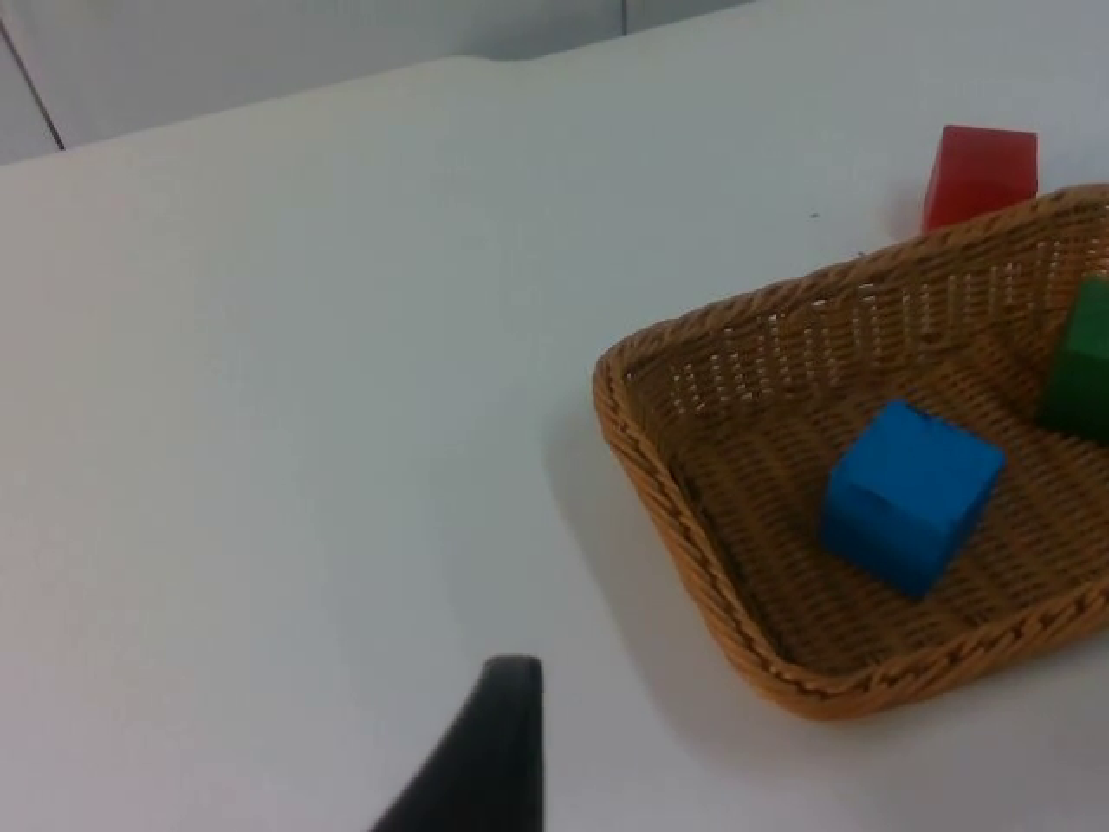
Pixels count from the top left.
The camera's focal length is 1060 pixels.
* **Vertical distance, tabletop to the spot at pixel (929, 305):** 4cm
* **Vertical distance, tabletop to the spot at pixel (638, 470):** 6cm
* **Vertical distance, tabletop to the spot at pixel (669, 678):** 0cm
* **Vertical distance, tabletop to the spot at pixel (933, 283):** 5cm
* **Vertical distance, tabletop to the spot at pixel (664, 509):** 6cm
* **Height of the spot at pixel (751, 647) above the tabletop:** 6cm
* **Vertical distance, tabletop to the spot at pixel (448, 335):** 0cm
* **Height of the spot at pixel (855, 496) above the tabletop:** 5cm
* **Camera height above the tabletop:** 39cm
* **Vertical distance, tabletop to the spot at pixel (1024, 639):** 5cm
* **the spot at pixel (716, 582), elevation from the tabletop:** 6cm
